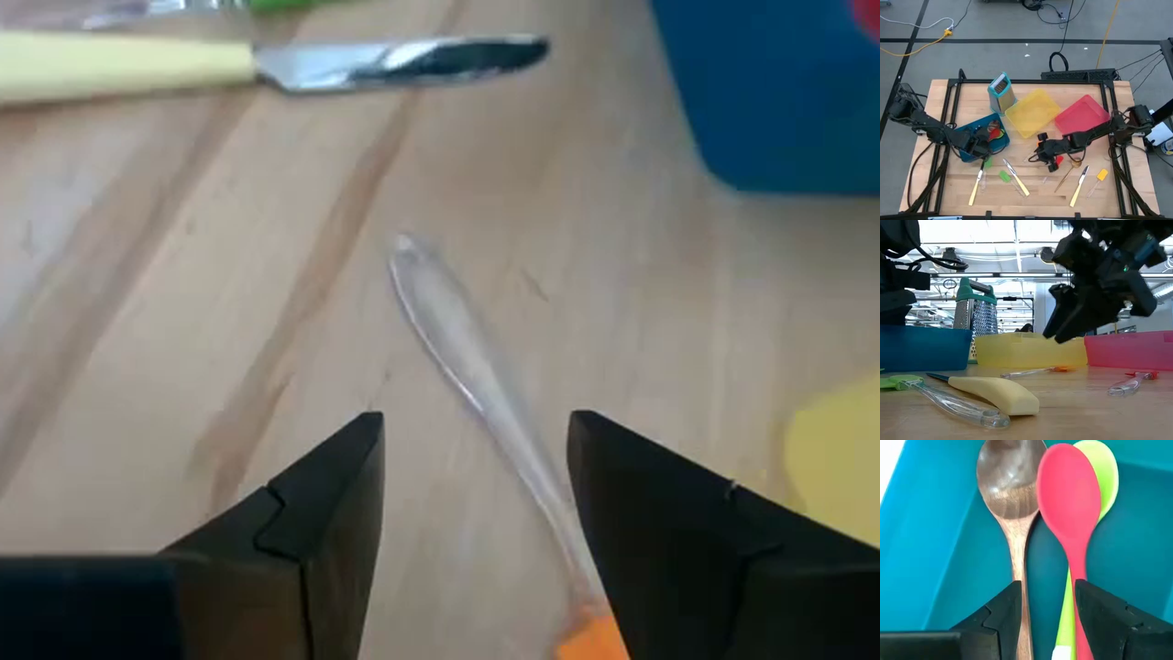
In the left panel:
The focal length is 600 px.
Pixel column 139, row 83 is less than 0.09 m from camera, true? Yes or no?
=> no
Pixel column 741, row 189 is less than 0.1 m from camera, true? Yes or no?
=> no
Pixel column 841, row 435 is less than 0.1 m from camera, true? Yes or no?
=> no
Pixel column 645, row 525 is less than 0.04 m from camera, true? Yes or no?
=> no
